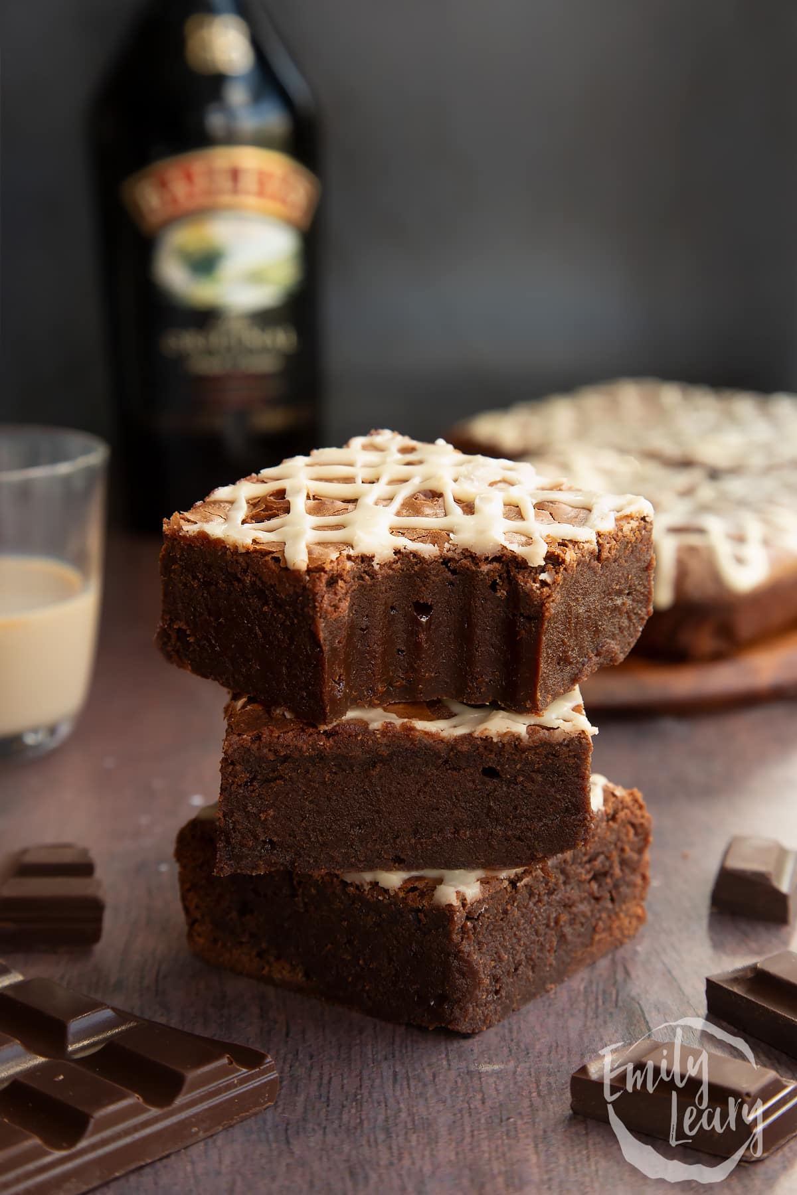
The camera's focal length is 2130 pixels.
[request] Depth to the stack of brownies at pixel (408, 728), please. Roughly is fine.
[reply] 13 inches
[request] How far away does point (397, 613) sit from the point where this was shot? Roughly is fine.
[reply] 13 inches
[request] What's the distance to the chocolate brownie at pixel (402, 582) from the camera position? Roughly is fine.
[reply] 13 inches
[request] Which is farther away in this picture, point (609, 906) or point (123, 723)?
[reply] Point (123, 723)
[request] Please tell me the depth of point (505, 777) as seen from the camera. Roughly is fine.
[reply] 13 inches
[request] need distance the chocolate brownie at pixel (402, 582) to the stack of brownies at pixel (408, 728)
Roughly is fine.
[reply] 1 inch
